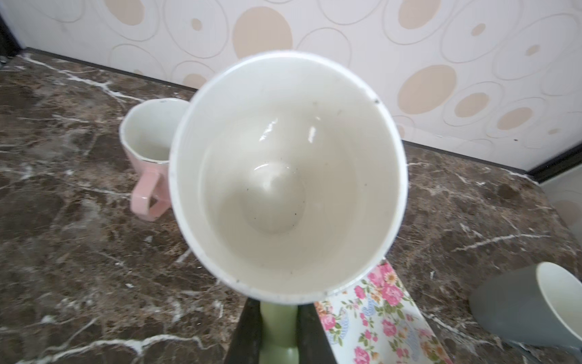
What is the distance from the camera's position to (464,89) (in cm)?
47.0

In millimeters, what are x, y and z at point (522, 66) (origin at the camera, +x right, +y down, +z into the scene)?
(413, -195, 432)

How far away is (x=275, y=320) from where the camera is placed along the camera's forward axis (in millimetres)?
82

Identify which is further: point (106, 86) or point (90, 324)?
point (106, 86)

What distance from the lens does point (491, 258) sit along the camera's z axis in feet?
1.377

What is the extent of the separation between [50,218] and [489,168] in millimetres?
819

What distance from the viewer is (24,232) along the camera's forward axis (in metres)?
0.235

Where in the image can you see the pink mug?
(146,151)

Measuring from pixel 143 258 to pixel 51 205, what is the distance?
0.127m

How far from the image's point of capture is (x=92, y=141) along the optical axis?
0.310 meters

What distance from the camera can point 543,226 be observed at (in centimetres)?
51.1

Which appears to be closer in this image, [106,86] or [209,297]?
[209,297]

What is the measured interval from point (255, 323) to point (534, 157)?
2.707ft

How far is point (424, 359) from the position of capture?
294 mm

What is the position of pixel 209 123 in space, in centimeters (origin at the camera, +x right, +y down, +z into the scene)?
(-3.3, -2.2, 8.9)

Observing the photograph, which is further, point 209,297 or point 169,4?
point 169,4

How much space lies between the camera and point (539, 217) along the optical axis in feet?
1.718

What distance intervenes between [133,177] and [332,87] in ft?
1.037
